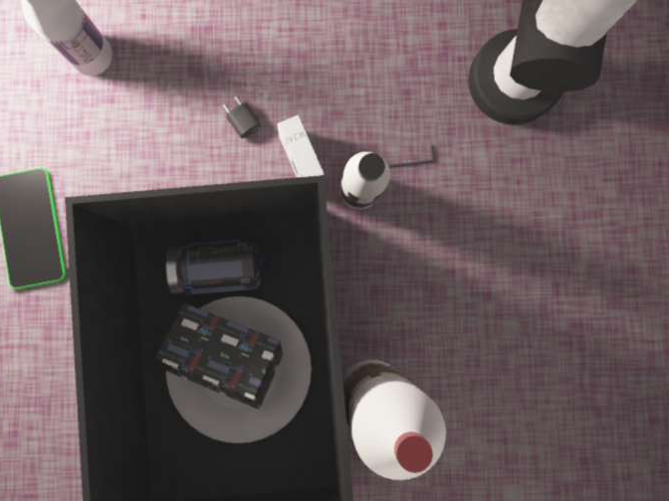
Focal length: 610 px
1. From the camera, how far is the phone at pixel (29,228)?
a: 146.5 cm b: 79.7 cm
b
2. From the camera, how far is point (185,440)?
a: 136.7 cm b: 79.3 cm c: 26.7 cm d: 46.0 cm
b
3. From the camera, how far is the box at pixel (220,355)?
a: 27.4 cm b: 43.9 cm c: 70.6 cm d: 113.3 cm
c
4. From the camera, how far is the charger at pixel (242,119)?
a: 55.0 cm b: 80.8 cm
b
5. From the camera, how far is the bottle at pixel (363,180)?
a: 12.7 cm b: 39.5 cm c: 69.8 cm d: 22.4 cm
c
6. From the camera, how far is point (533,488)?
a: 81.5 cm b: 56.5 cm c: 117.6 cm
a
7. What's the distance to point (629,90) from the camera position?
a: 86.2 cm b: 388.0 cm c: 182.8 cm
a
